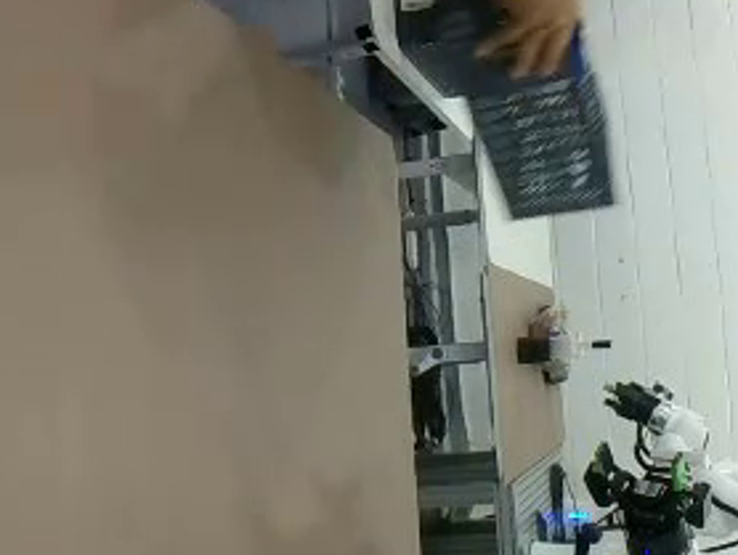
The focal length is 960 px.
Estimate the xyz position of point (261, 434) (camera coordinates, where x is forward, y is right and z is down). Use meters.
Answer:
(0.796, -0.092, 0.129)

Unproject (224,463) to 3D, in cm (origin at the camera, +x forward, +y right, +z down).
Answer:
(72.6, -11.4, 14.0)

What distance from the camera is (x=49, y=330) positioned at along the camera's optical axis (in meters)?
0.543

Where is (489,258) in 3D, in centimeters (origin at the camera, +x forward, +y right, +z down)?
(267.0, 33.4, -5.5)

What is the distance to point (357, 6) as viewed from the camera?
1312mm

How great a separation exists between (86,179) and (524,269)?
2.589 metres

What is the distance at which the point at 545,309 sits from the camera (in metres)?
3.166

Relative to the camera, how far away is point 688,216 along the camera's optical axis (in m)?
4.046

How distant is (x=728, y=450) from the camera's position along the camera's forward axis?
3.856 m

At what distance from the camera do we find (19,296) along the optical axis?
52.2cm

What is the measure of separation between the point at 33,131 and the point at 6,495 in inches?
8.19

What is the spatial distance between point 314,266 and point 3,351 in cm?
47.9

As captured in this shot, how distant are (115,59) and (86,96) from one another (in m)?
0.049

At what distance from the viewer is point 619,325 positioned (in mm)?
4114

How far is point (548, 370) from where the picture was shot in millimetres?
3205

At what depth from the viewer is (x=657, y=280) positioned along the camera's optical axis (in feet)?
13.363
